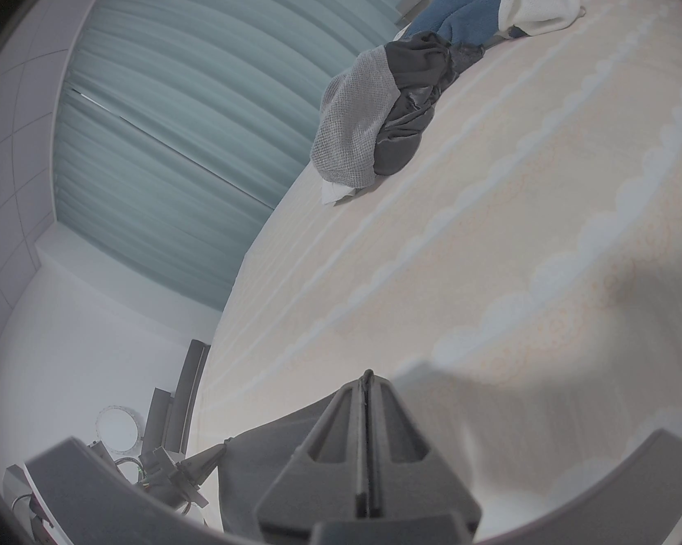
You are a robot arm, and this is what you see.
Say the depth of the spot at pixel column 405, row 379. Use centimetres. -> Roughly 10.4 centimetres
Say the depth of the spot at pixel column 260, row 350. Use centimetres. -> Roughly 31.3 centimetres
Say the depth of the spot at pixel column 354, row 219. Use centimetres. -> Roughly 24.4 centimetres
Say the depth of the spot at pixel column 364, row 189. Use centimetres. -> Roughly 26.3 centimetres
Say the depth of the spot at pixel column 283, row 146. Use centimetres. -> Roughly 129.0 centimetres
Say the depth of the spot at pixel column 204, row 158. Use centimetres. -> Roughly 128.8 centimetres
